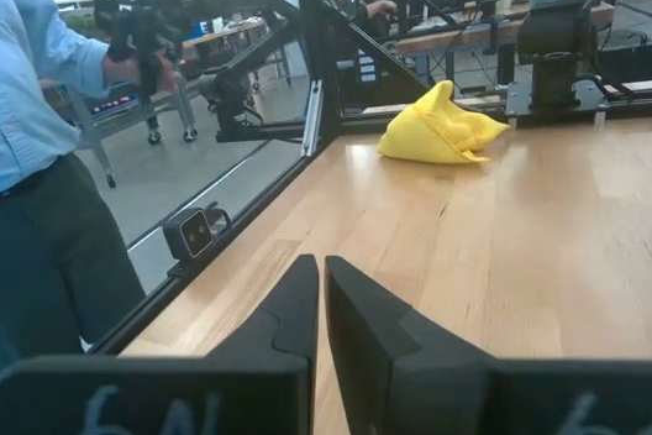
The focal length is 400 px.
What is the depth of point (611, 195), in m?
0.413
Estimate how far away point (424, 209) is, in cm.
47.1
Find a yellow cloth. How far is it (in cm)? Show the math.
Position in the image: (437, 132)
Opposite edges: (405, 109), (473, 161)
Span in the image = √((473 − 405)² + (161 − 109)²) = 86 px
True span ≈ 11.9 cm
Distance = focal length × true span ÷ span in the image = 400 × 11.9 ÷ 86 = 55.3 cm
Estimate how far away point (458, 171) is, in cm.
54.3
